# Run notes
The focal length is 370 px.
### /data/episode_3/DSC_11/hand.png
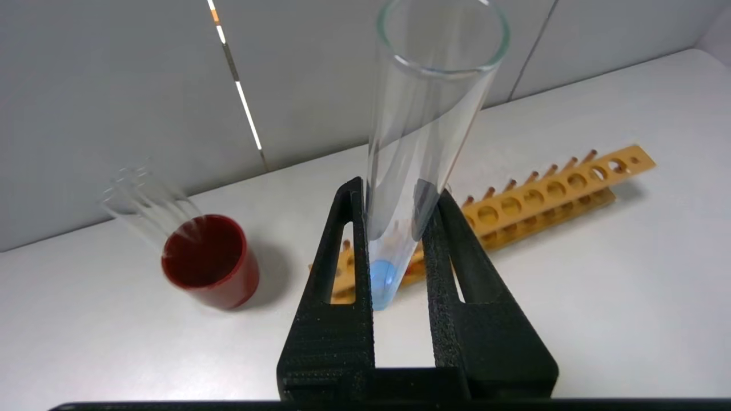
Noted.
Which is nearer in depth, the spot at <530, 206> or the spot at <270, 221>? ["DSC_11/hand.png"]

The spot at <530, 206>

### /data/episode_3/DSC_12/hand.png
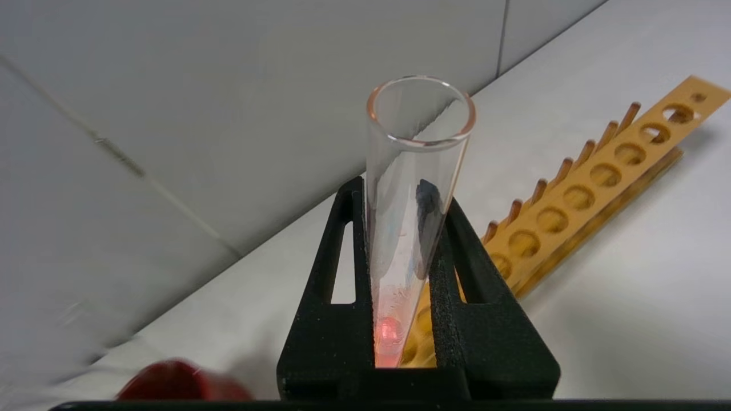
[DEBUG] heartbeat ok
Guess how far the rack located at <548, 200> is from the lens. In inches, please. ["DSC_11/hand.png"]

About 15.7 in

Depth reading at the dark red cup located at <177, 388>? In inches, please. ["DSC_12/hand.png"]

About 11.9 in

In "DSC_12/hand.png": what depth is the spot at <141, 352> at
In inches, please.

About 15.2 in

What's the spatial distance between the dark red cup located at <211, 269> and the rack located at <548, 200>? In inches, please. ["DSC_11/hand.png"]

About 15.2 in

